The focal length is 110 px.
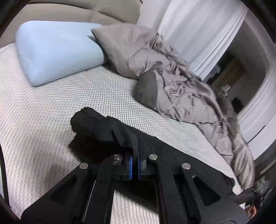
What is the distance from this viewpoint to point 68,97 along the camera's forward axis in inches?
11.58

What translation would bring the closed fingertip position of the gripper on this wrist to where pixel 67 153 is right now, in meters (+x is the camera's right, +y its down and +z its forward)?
(-0.158, 0.067, 0.063)

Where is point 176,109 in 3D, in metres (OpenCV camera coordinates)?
(0.219, 0.003, 0.542)

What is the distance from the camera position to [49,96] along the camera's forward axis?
24.8 centimetres

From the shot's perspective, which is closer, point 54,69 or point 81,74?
point 54,69

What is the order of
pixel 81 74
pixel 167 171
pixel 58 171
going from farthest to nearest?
pixel 81 74 > pixel 58 171 > pixel 167 171

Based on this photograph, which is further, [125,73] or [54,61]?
[125,73]

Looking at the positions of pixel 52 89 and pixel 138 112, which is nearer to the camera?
pixel 52 89

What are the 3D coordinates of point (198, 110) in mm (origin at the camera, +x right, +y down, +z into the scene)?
(407, 8, 601)

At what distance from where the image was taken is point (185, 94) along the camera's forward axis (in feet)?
2.09

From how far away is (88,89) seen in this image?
37.4 cm

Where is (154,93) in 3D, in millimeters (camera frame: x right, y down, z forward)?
(87, -72, 483)

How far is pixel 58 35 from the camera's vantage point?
274mm

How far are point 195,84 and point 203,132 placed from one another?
14.25 inches

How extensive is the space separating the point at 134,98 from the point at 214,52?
199.5cm

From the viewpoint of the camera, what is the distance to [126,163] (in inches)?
3.04

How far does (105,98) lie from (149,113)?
0.21 meters

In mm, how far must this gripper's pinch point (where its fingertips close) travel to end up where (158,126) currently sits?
348

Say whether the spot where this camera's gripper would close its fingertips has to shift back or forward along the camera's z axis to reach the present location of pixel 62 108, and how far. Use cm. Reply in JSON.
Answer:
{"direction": "forward", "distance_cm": 12.9}

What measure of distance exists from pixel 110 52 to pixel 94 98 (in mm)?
284

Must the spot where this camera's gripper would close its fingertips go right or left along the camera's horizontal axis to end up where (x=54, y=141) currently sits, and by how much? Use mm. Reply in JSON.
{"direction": "left", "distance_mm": 190}

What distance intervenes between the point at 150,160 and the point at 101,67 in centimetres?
56.7

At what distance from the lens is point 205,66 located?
161.2 centimetres

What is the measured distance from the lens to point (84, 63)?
0.40 m

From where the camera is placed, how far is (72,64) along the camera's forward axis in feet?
1.10

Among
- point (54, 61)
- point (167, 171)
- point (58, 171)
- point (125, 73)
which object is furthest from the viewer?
point (125, 73)

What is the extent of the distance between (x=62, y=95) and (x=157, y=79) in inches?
17.38
